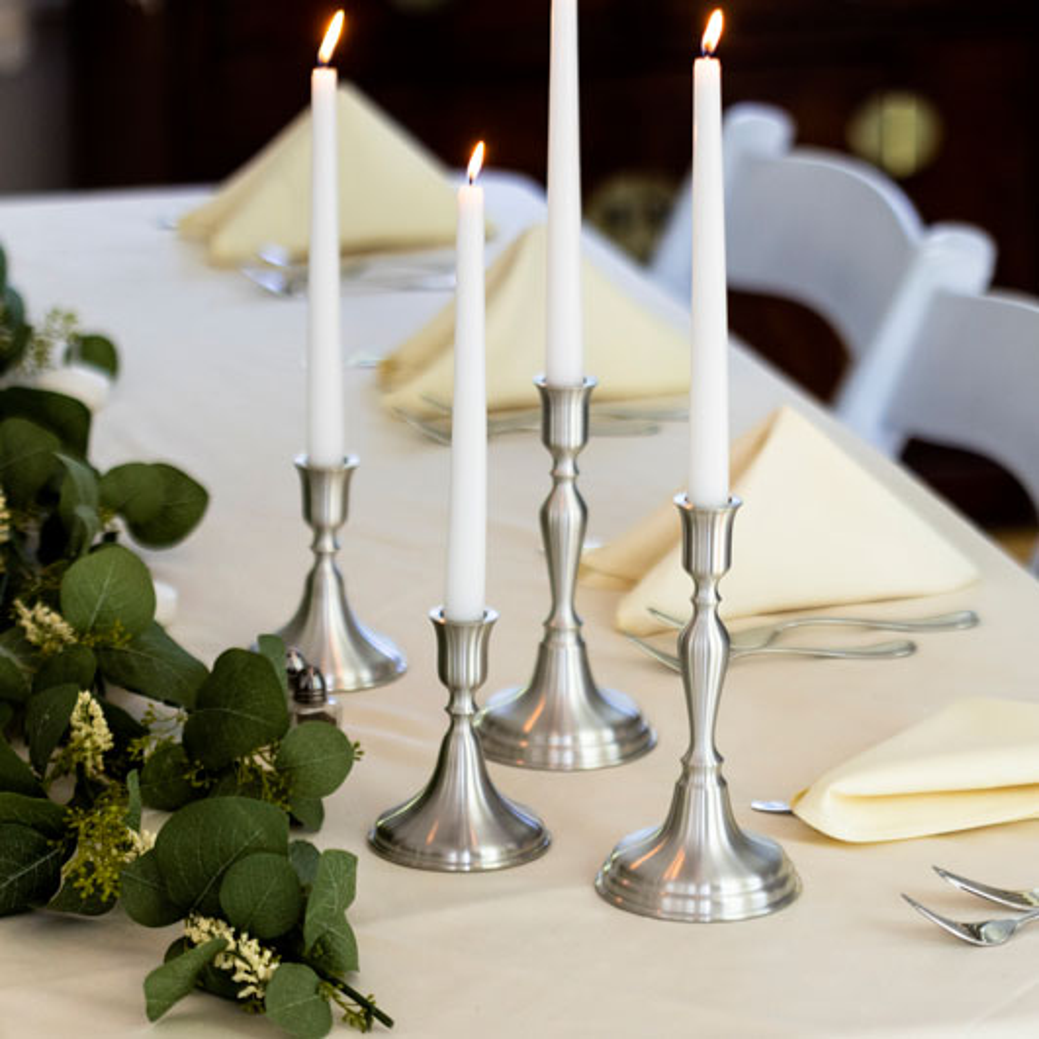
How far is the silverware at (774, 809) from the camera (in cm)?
249.0
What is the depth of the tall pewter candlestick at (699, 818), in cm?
237.5
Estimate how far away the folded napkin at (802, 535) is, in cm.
281.0
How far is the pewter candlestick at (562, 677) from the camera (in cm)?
256.9
